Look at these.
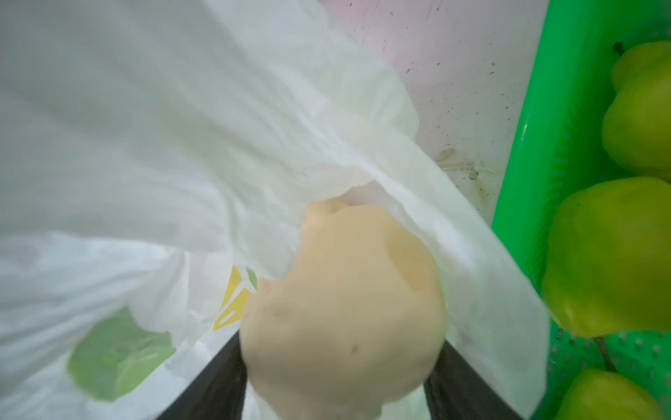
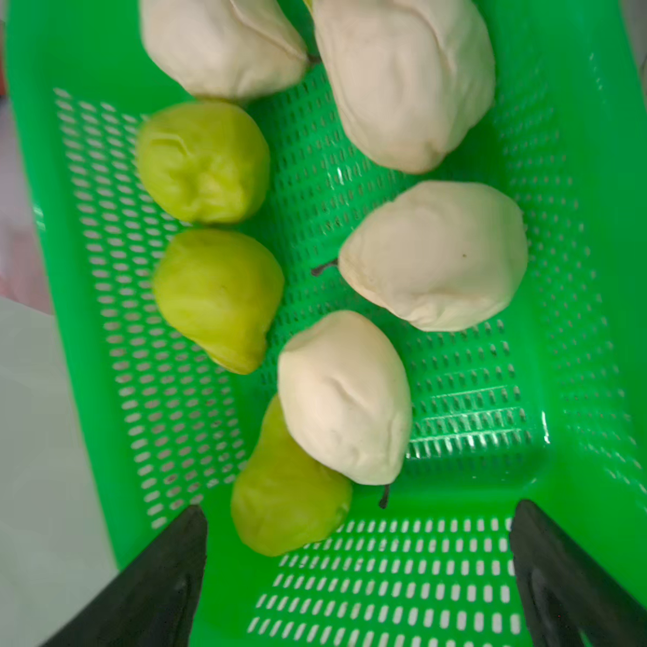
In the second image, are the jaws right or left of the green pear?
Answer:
right
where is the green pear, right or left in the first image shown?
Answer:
right
